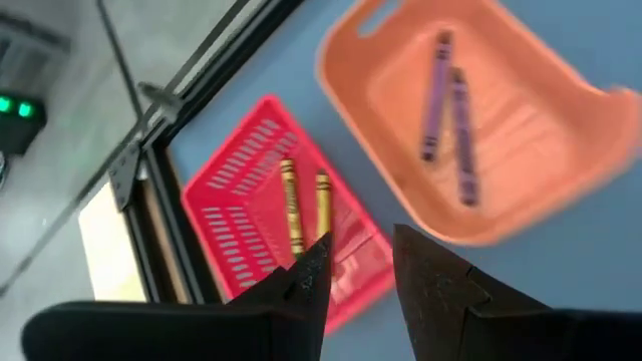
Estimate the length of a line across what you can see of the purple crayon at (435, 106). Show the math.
Actual span ≈ 9.3 cm
Edge pixels: (428, 159), (446, 31)
Apparent span = √((446 - 428)² + (159 - 31)²) = 129 px
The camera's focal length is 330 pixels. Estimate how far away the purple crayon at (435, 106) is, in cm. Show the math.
Depth = focal length · actual span / apparent span = 330 · 9.3 / 129 = 23.8 cm
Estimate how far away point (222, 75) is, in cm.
33.4
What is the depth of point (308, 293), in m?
0.062
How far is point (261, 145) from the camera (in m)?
0.264
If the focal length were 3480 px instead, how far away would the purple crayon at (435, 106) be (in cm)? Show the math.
Depth = focal length · actual span / apparent span = 3480 · 9.3 / 129 = 250.9 cm
